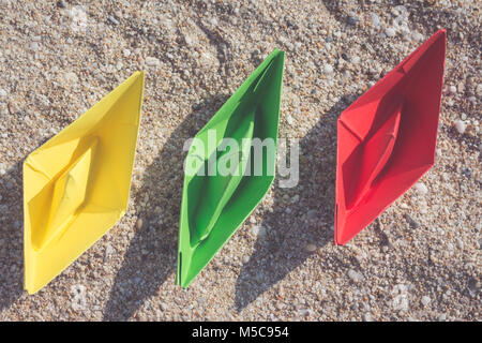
Question: What's the depth of the spot at (10, 91) in this frame, in inches? Answer in JSON.
Answer: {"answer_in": 15.8}

Question: At what distance from the camera does the yellow paper boat at (79, 183) appear, in inches? Answer in JSON.
Answer: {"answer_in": 15.0}

Question: Find the depth of the red paper boat at (388, 137). Give it in inches. Answer in JSON.
Answer: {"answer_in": 15.2}

